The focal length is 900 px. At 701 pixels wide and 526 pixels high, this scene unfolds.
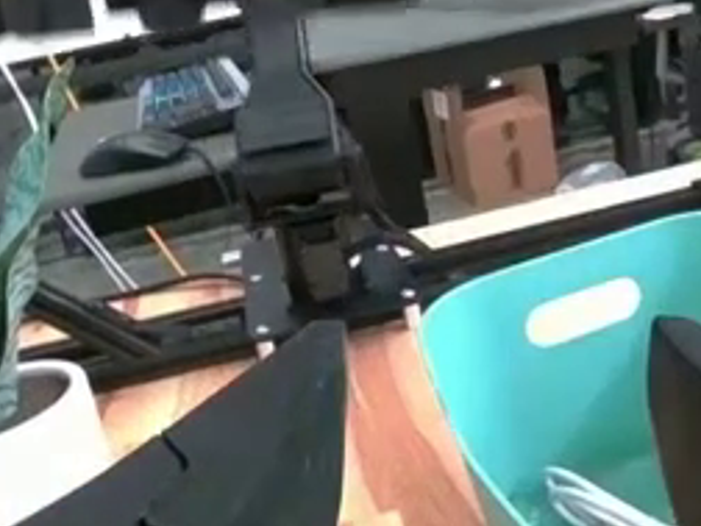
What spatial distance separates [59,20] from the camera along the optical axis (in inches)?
12.60

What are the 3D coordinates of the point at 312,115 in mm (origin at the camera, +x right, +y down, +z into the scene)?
(-25, -103, 626)

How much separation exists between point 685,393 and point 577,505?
0.331m

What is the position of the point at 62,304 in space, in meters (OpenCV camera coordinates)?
(-0.191, 0.027, 0.627)

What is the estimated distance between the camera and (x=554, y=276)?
1.288 ft

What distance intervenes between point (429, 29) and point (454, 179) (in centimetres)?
225.6

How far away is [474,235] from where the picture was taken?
0.762 m

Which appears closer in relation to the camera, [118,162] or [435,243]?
[435,243]

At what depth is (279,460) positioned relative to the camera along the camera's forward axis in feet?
0.242

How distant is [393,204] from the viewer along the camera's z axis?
103.9 centimetres

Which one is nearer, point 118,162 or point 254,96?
point 254,96

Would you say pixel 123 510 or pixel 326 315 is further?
pixel 326 315

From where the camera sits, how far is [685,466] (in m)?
0.093

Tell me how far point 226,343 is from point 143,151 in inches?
15.13

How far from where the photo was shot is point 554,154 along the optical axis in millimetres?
3302

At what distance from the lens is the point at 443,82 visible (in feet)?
3.242

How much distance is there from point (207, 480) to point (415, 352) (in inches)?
21.25

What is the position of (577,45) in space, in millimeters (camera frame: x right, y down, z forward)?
(265, -252, 1022)

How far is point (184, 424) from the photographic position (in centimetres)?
7.8

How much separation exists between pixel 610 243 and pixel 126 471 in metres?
0.353

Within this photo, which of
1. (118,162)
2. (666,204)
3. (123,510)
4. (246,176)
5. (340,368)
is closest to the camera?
(123,510)

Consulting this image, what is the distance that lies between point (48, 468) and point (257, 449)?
42.5 cm

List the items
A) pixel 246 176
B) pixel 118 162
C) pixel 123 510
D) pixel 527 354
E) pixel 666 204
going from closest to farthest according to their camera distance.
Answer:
pixel 123 510, pixel 527 354, pixel 246 176, pixel 666 204, pixel 118 162
